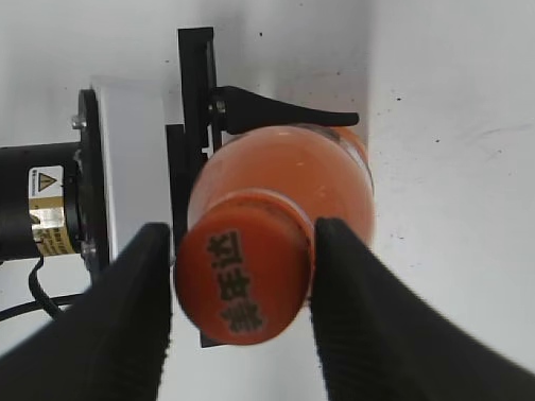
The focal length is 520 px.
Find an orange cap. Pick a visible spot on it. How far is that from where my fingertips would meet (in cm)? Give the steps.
Where the fingertips would meet: pixel (242, 258), depth ≈ 12.1 cm
Orange cap: pixel (243, 259), depth ≈ 10.5 cm
Forward = object depth - fingertip depth = 10.5 - 12.1 = -1.6 cm
Right of the fingertips ≈ 0.0 cm
Down from the fingertips ≈ -0.3 cm
Distance = √(forward² + right² + down²) = √((-1.6)² + 0.0² + (-0.3)²) = 1.6 cm
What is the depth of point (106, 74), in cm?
37.0
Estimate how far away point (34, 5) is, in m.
0.375
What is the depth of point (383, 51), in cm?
32.9
